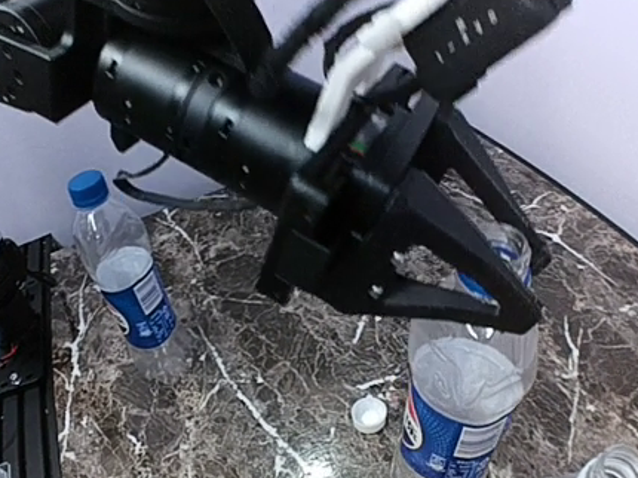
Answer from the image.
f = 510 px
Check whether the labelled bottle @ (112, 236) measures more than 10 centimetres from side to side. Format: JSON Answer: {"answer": false}
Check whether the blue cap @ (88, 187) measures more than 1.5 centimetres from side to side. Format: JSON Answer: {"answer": true}
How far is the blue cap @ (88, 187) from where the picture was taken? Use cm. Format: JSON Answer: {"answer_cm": 36.7}
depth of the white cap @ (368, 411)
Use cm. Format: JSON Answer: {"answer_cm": 42.7}
